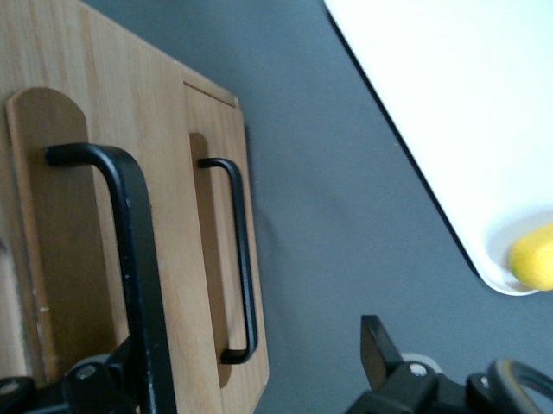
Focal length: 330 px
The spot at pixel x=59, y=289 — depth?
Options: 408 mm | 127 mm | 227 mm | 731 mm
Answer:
127 mm
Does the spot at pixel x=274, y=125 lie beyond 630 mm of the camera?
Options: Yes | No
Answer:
No
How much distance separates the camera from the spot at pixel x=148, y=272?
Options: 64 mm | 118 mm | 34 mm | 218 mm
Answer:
118 mm
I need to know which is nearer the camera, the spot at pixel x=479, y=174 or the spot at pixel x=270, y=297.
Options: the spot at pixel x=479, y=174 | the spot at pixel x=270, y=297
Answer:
the spot at pixel x=479, y=174
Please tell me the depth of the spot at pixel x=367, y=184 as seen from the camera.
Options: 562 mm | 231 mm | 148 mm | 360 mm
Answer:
360 mm
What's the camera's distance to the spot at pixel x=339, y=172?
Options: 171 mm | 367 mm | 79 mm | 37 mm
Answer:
367 mm
